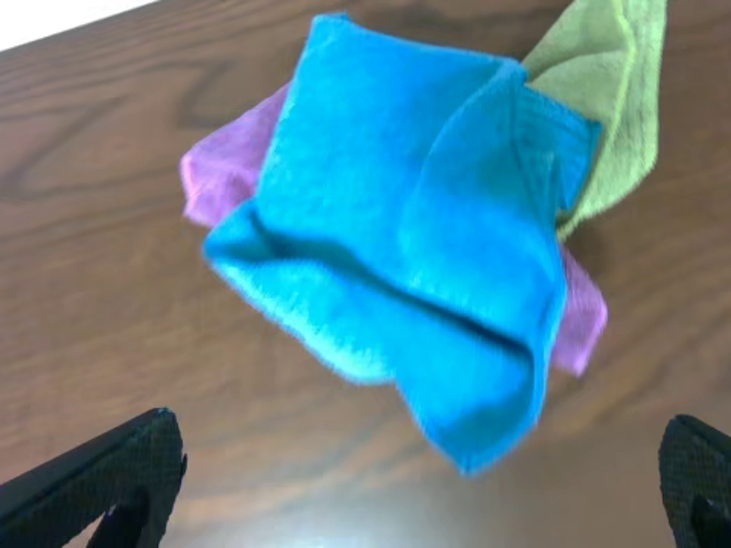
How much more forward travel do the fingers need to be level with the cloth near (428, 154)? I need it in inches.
6.0 in forward.
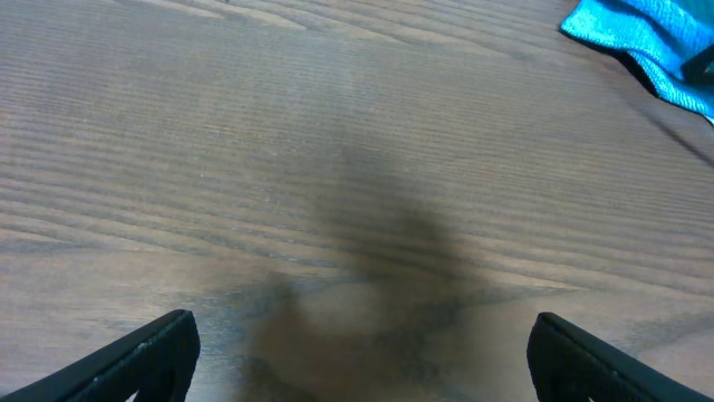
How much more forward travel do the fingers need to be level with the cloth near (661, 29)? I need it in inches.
9.7 in forward.
